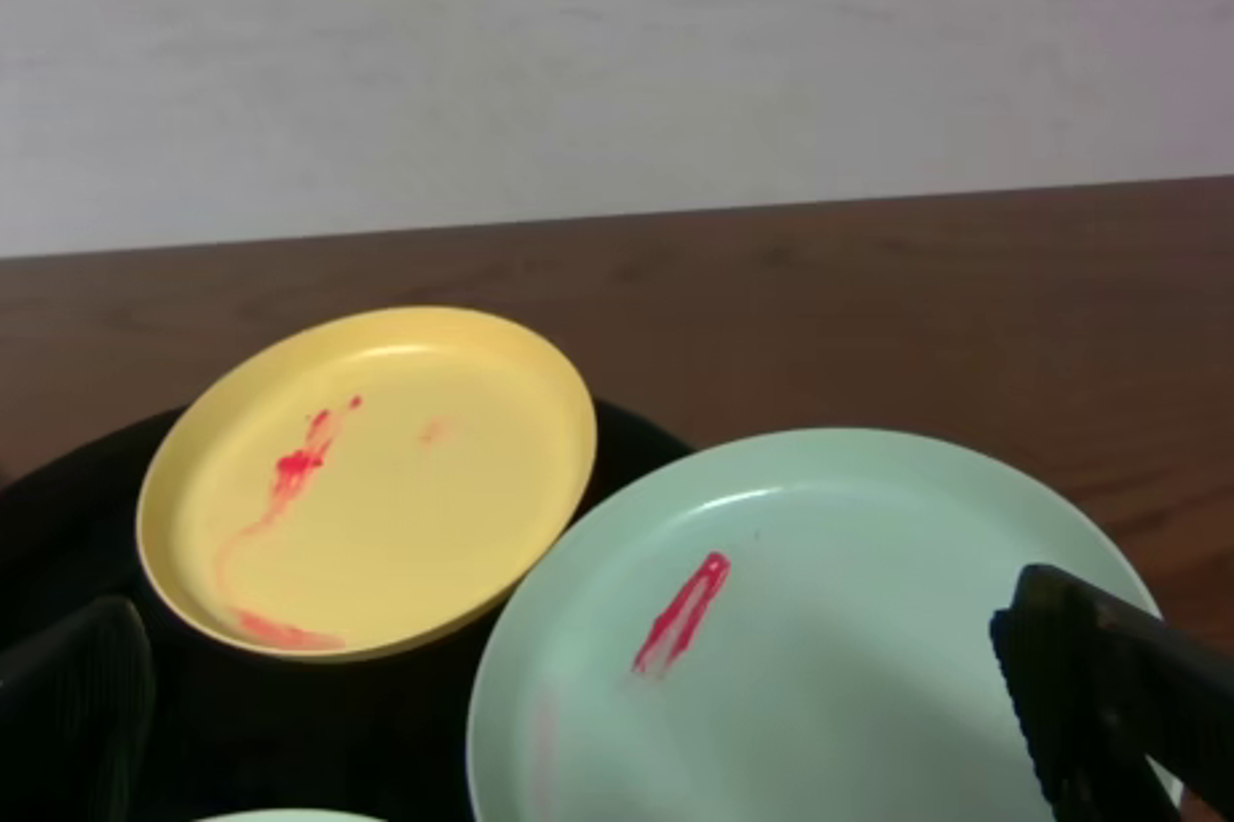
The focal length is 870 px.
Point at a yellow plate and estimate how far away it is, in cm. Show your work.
Position in the image: (373, 475)
Edge pixels: (141, 550), (596, 420)
Span in the image = sqrt((596 - 141)^2 + (550 - 420)^2) = 473 px
True span: about 18.0 cm
Distance from the camera = focal length * true span / span in the image = 870 * 18.0 / 473 = 33.1 cm
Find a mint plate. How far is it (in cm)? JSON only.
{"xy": [828, 635], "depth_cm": 26.2}
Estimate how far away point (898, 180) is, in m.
0.564
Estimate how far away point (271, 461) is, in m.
0.373
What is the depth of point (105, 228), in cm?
62.6
